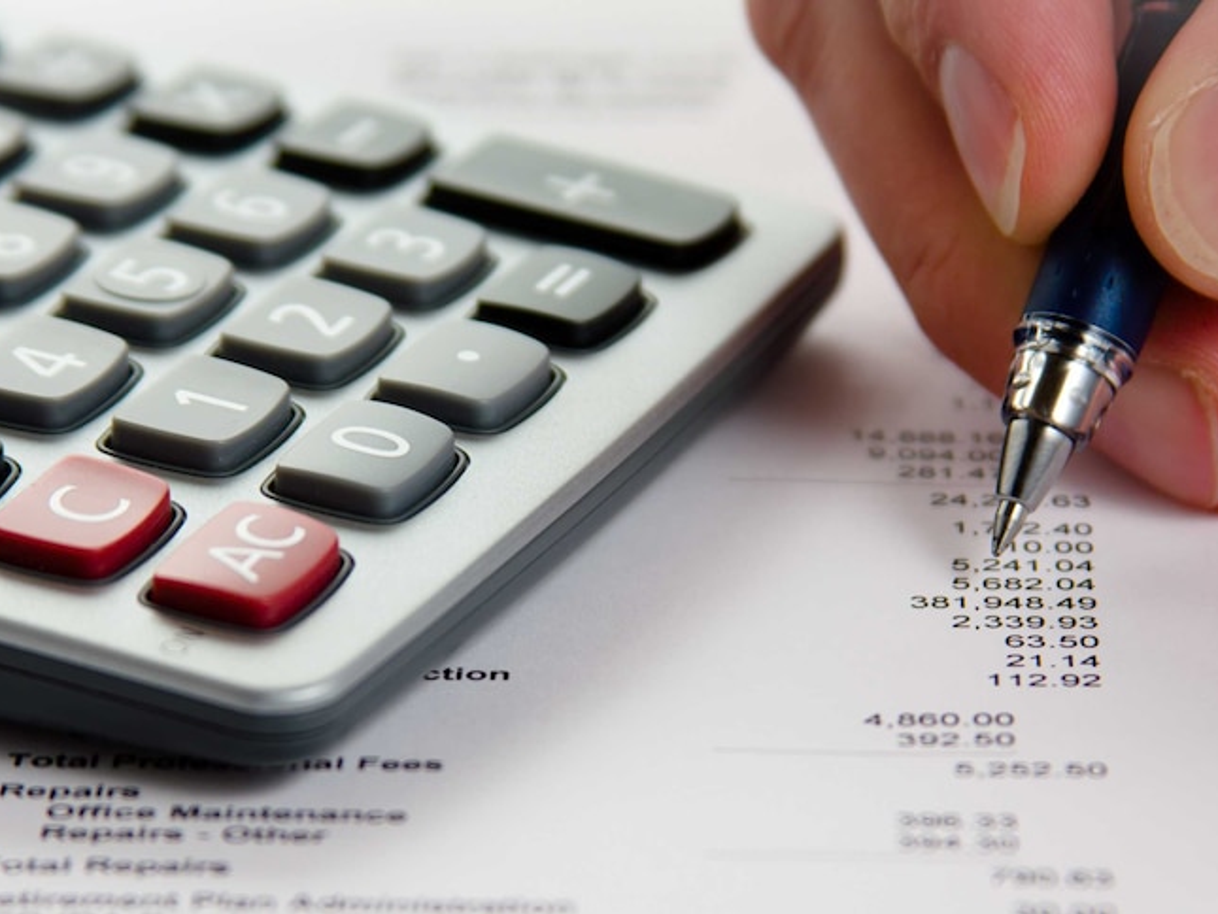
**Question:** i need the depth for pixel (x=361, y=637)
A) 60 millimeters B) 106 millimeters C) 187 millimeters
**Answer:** C)

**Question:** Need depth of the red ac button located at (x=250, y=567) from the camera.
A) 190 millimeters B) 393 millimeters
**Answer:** A)

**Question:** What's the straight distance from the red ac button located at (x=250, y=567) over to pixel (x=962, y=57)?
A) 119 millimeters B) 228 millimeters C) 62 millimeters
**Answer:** C)

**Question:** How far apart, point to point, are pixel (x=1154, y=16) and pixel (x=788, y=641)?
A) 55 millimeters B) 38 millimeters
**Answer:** A)

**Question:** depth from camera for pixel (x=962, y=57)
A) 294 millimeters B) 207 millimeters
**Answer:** B)

